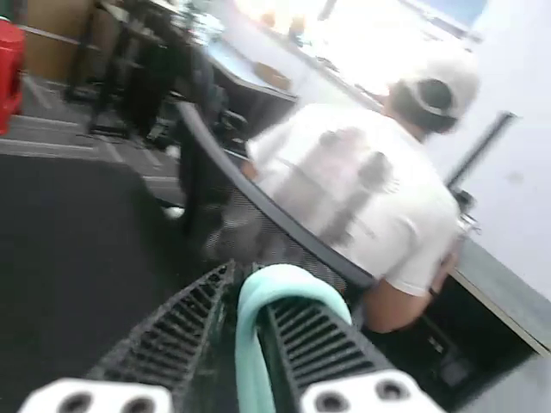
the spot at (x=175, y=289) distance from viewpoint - 58.6 cm
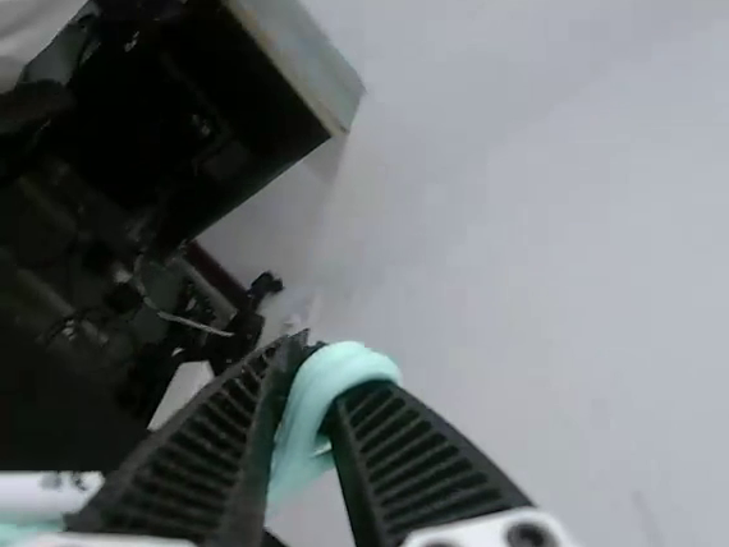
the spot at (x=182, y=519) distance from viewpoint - 8.3 cm
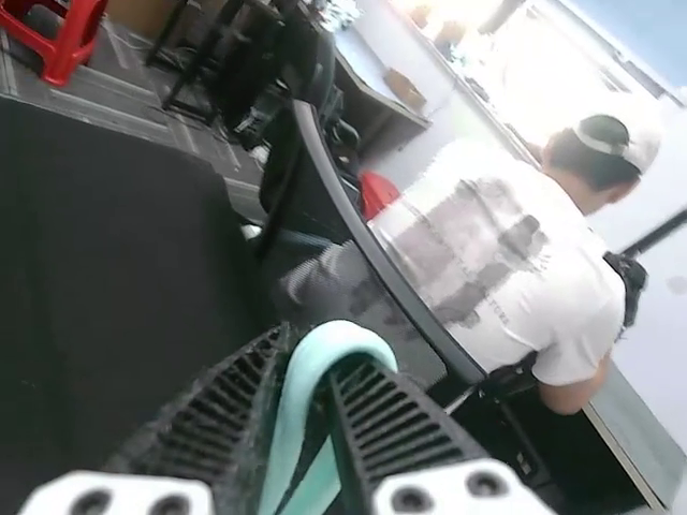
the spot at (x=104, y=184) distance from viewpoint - 61.1 cm
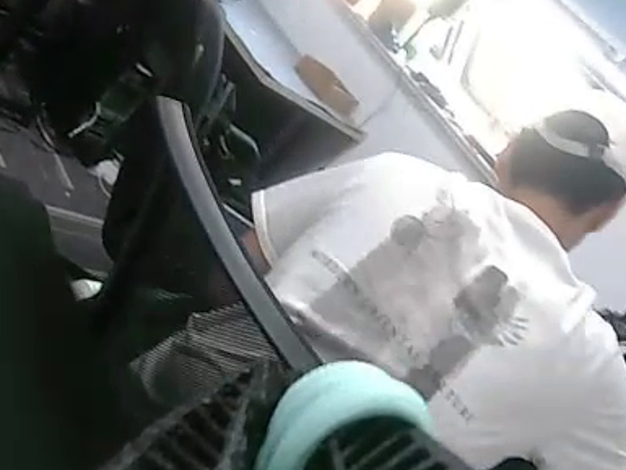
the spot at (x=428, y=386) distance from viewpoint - 72.2 cm
